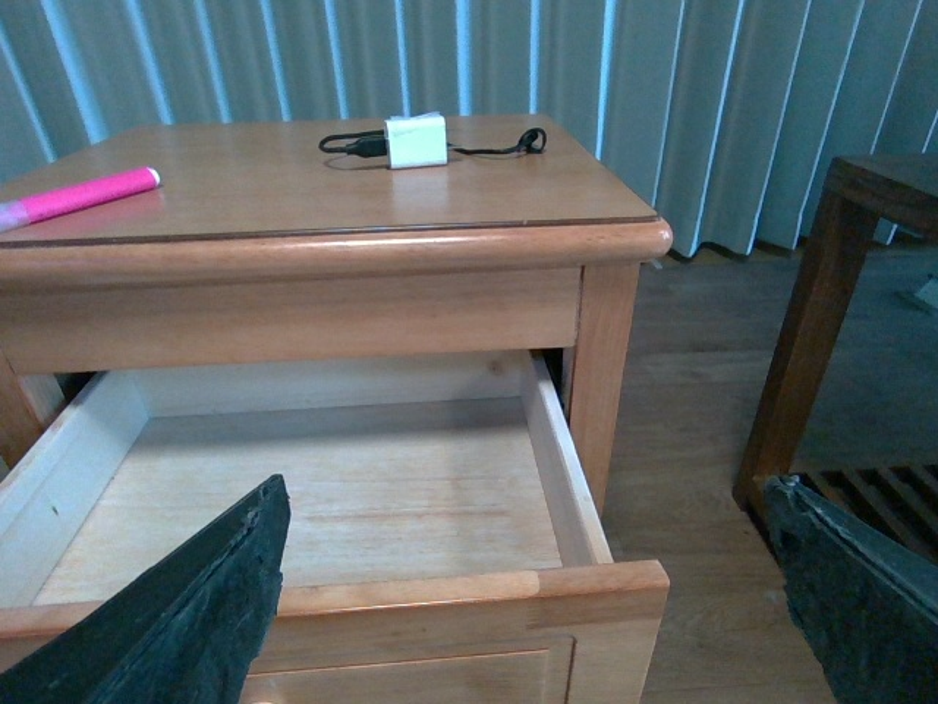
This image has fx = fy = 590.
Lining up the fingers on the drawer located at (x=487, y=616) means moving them 0.1 centimeters to the left and 14.6 centimeters down.
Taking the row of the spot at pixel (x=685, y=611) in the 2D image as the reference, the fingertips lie above it.
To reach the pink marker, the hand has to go left.
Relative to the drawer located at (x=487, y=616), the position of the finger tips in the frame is higher.
